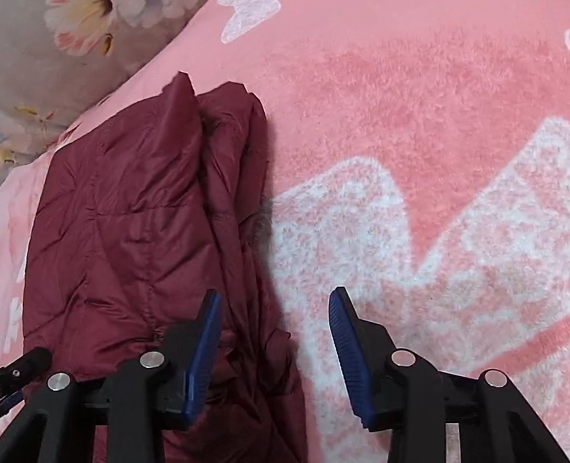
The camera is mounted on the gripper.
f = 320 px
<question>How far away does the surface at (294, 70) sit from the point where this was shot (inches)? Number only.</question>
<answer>10.4</answer>
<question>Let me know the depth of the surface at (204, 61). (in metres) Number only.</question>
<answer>0.399</answer>
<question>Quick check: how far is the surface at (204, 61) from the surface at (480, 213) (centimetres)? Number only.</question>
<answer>41.0</answer>
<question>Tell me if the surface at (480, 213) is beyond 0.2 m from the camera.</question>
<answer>No.</answer>
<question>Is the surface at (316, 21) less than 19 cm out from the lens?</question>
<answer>No.</answer>
